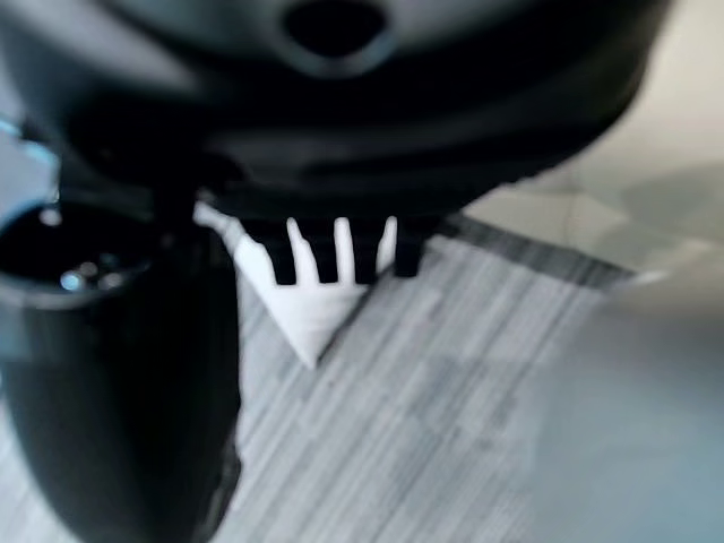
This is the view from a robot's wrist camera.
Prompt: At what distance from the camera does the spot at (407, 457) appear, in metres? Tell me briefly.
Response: Estimated at 0.654 m.

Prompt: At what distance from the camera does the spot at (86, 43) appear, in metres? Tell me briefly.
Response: Estimated at 0.040 m.

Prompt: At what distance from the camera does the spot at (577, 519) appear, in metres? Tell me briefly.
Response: Estimated at 0.160 m.

